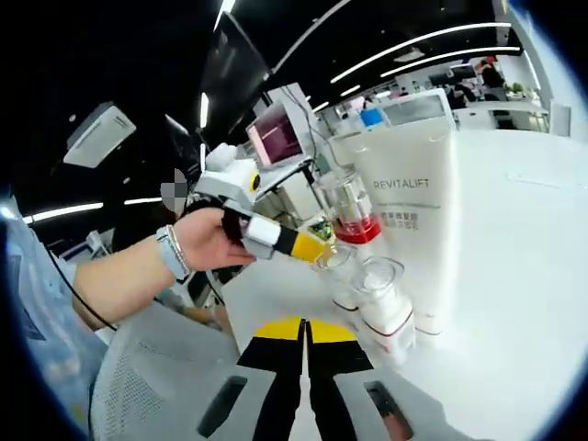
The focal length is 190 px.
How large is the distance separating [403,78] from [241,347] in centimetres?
536.3

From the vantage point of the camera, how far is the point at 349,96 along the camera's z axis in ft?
13.436

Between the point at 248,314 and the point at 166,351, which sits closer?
the point at 166,351

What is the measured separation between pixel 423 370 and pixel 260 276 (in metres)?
0.352

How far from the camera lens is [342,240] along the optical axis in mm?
148

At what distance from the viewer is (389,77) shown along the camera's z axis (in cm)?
332.8

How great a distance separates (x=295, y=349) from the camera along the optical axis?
7.1 centimetres

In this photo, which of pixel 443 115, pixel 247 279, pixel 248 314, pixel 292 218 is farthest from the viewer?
pixel 292 218

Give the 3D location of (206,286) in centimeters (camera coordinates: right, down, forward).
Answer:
(-76.5, 42.8, 129.9)

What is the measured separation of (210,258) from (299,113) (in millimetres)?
596

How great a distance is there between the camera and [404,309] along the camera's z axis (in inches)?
4.03

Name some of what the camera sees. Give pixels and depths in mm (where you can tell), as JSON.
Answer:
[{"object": "white tube", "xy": [413, 230], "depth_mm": 90}, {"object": "clear bottles", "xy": [372, 299]}]

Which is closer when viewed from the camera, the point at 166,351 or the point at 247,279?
the point at 166,351

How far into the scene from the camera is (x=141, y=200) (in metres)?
2.654

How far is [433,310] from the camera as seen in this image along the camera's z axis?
105 millimetres

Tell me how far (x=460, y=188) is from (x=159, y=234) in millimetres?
530

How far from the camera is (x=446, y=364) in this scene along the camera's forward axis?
109 millimetres

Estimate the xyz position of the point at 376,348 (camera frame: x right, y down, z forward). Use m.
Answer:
(0.072, 0.123, 0.165)
